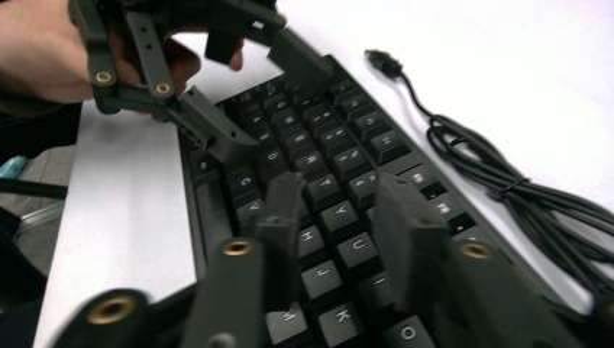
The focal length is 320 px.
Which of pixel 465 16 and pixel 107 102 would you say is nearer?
pixel 107 102

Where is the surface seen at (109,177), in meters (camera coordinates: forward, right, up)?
(0.229, -0.145, -0.003)

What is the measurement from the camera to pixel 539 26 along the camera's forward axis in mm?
237

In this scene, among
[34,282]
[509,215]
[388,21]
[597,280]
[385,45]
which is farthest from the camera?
[34,282]

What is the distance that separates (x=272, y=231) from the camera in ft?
0.239

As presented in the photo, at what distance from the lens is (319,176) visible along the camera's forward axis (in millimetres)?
166

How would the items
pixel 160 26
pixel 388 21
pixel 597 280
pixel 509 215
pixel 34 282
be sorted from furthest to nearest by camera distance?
pixel 34 282 > pixel 388 21 > pixel 160 26 > pixel 509 215 > pixel 597 280

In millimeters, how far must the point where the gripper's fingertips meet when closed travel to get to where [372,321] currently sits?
51

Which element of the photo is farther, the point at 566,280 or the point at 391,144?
the point at 391,144

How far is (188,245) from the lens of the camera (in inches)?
6.97

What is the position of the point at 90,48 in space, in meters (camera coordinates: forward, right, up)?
(0.153, -0.106, 0.061)

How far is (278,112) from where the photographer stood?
207 millimetres

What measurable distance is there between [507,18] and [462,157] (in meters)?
0.167

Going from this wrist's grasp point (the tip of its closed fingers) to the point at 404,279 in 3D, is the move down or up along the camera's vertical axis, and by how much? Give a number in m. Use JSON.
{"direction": "down", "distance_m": 0.018}

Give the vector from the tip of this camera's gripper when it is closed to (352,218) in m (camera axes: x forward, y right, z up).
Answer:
(0.032, 0.012, -0.014)

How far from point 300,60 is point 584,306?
0.183 metres

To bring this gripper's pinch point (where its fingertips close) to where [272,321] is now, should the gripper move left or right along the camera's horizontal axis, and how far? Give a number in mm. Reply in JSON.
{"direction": "left", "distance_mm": 22}

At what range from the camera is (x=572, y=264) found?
126mm

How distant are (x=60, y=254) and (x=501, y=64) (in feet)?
1.044

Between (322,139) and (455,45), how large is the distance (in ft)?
0.492

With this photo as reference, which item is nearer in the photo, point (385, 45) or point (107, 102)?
point (107, 102)

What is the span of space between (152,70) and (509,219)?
188 millimetres

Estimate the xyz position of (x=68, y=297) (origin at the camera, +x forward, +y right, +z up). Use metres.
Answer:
(0.172, -0.131, -0.068)

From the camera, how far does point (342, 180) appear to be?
0.163 metres

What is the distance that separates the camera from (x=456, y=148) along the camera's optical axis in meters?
0.180

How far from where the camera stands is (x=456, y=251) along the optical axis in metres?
0.066

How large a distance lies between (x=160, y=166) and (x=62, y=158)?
5.010ft
